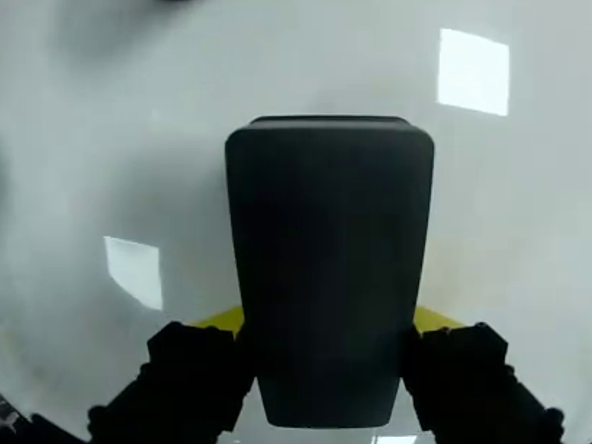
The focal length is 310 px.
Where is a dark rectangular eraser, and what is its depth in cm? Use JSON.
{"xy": [327, 190], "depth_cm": 7.0}
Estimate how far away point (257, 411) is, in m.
0.131
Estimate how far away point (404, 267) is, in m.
0.077
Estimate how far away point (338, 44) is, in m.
0.106
